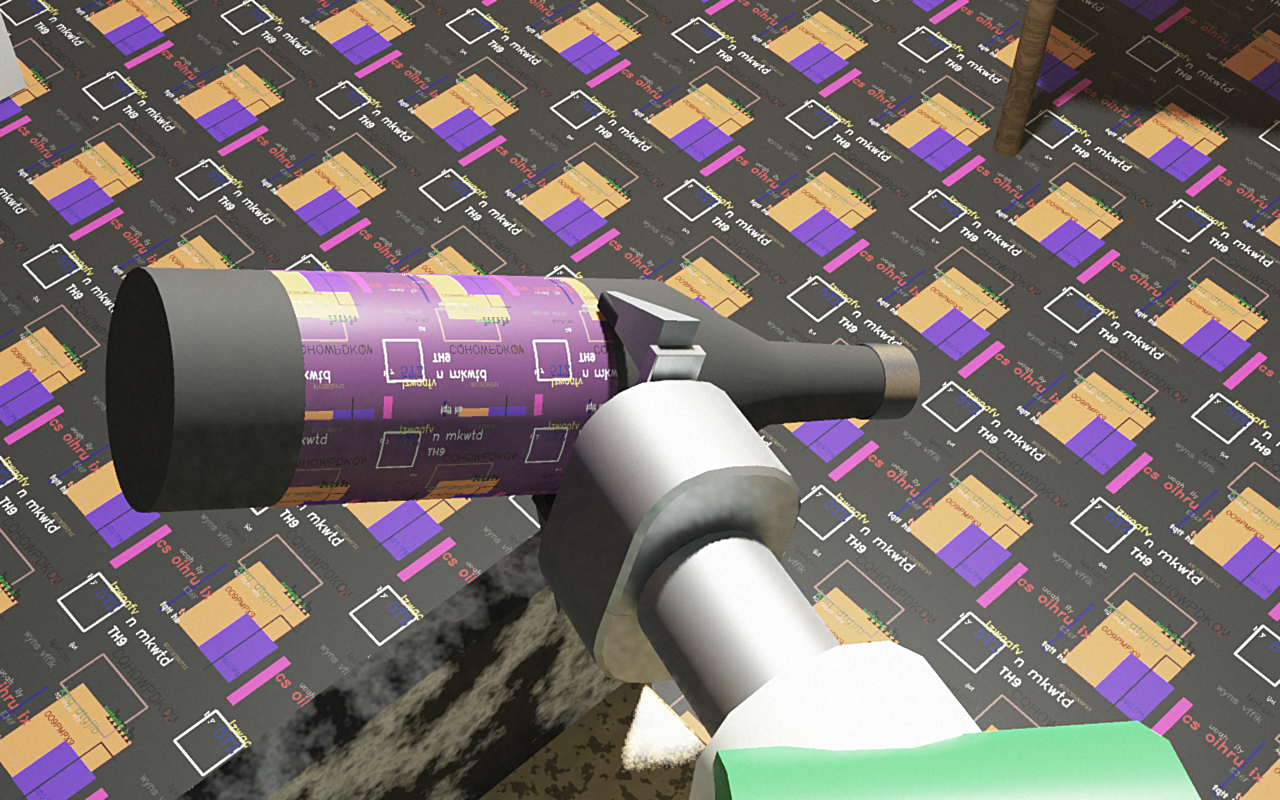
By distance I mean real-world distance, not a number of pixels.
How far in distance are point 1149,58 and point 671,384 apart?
1577mm

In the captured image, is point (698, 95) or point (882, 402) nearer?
point (882, 402)

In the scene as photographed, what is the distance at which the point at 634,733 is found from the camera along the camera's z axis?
75.1cm

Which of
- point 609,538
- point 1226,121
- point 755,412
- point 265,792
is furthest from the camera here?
point 1226,121

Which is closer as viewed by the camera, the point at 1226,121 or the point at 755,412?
the point at 755,412

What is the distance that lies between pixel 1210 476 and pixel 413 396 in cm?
124.2

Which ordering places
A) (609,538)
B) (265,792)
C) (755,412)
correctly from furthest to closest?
(755,412) → (265,792) → (609,538)

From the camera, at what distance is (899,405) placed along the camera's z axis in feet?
2.272

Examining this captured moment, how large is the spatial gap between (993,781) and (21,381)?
4.682ft

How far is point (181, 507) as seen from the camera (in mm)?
545

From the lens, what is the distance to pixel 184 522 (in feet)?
5.233

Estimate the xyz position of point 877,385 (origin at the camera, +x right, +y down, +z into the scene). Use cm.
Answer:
(9.1, -0.6, 68.4)

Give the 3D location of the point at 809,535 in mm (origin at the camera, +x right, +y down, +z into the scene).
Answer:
(152, 122, 1597)

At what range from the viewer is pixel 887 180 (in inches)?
73.45

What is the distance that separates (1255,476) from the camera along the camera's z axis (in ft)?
5.390

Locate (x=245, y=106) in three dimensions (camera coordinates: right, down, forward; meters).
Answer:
(-0.426, -0.317, 1.919)

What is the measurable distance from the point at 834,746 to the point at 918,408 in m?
1.248

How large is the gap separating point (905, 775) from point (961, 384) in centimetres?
129.2

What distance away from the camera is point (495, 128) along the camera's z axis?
6.246 ft

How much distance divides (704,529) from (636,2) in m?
1.570

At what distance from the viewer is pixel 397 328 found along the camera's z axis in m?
0.559

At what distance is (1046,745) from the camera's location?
450 millimetres

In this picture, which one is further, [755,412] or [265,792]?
[755,412]
